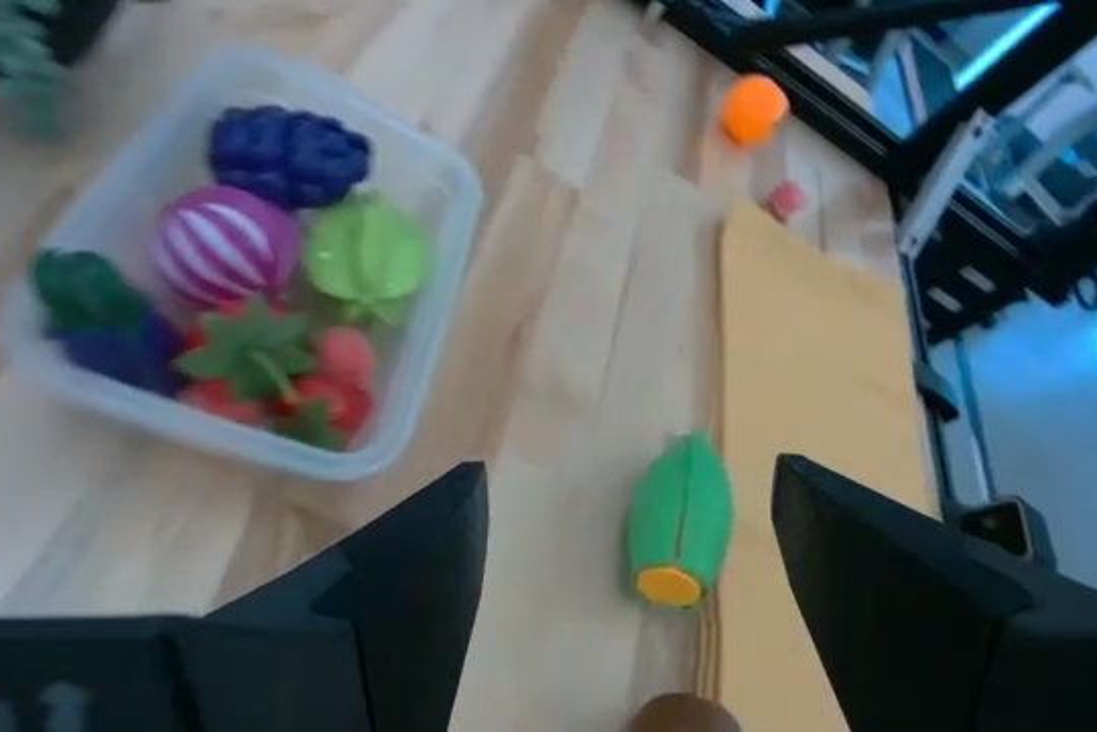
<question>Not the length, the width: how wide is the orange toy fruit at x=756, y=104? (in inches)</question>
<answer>1.8 in</answer>
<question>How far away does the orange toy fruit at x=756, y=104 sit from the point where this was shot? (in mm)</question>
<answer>550 mm</answer>
